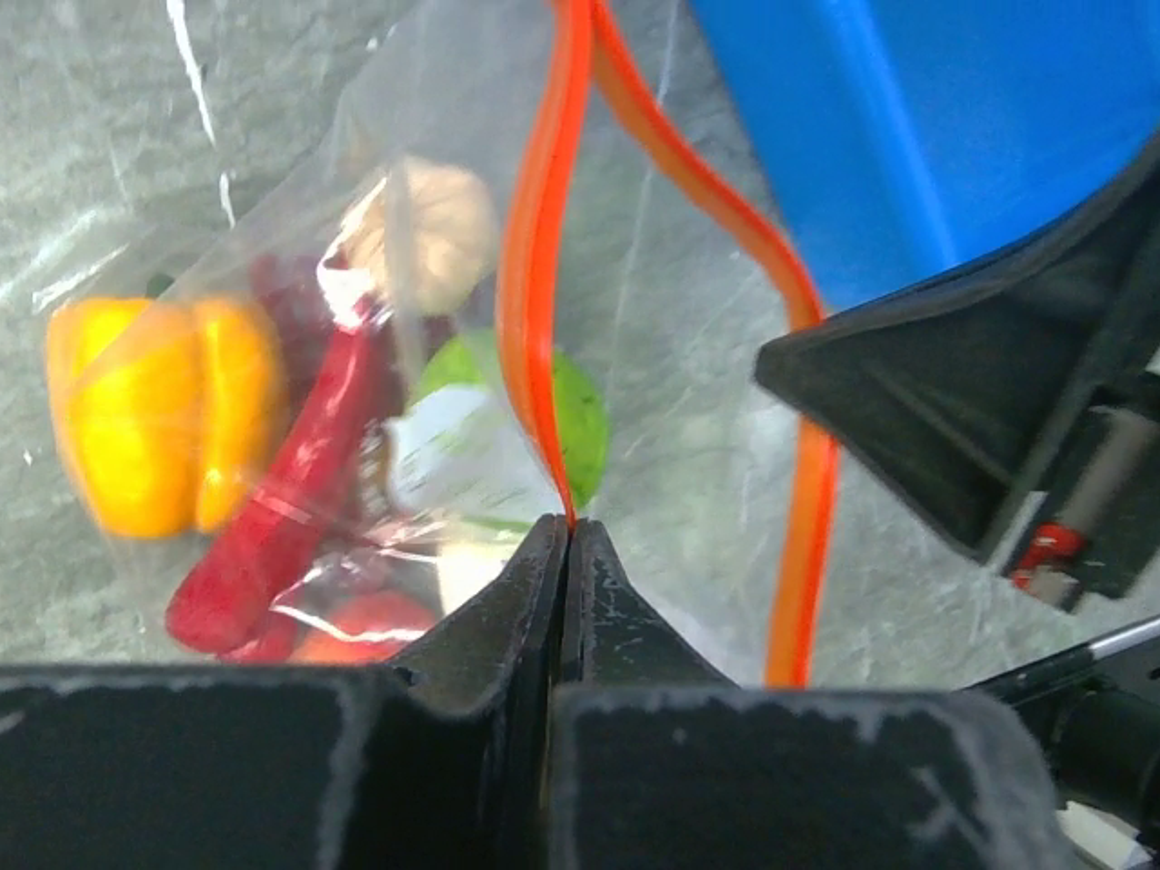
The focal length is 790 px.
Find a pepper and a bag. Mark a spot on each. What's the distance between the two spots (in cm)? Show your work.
Pepper: pixel (169, 408), depth ~ 24.0 cm
Bag: pixel (334, 417), depth ~ 25.6 cm
Offset in the image plane ~ 4.6 cm
Depth offset = 25.6 - 24.0 = 1.6 cm
Straight-line distance = sqrt(offset in the image plane**2 + depth offset**2) = sqrt(4.6**2 + 1.6**2) = 4.9 cm
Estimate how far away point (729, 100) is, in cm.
36.2
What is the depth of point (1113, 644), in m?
0.45
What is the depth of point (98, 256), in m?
0.30
